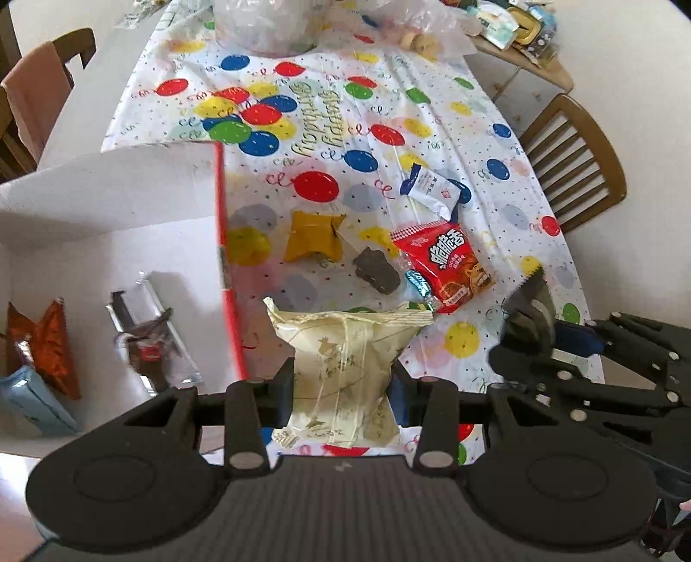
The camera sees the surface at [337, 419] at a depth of 5.0 in.
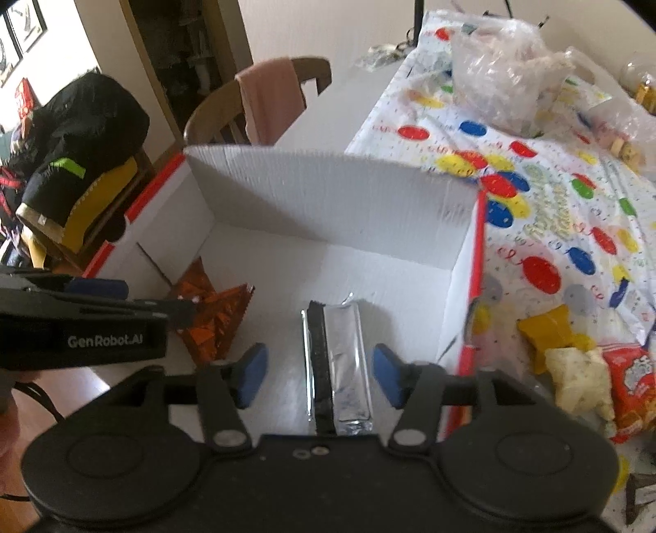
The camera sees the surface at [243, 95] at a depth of 23.1 in.
